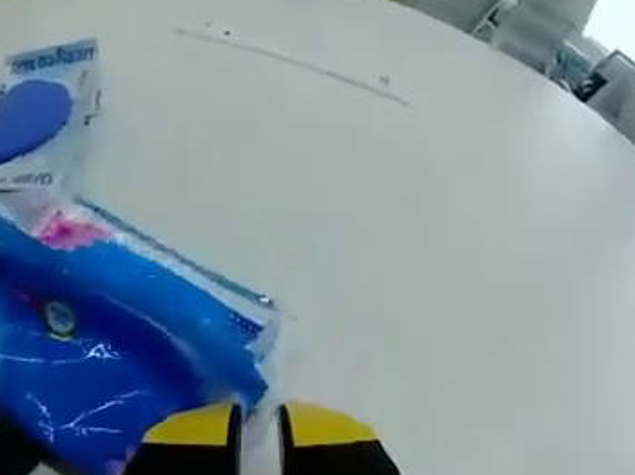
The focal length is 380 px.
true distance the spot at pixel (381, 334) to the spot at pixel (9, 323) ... 18.1 centimetres
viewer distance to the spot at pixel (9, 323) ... 11.1 centimetres
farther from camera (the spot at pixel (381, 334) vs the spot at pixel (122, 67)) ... the spot at pixel (122, 67)
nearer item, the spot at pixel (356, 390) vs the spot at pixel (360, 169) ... the spot at pixel (356, 390)
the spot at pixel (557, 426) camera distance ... 19.1 centimetres
